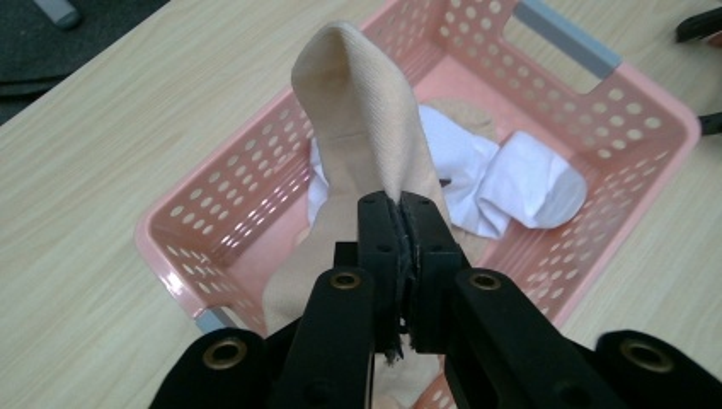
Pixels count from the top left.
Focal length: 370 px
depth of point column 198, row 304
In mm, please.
196 millimeters from the camera.

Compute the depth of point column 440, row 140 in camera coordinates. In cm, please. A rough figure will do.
29 centimeters.

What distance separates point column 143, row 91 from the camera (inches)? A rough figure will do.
Close to 13 inches.

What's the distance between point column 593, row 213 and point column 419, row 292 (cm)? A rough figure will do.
24 centimeters

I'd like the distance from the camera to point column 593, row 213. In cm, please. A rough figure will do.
About 26 centimeters.

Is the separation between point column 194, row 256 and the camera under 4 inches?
No

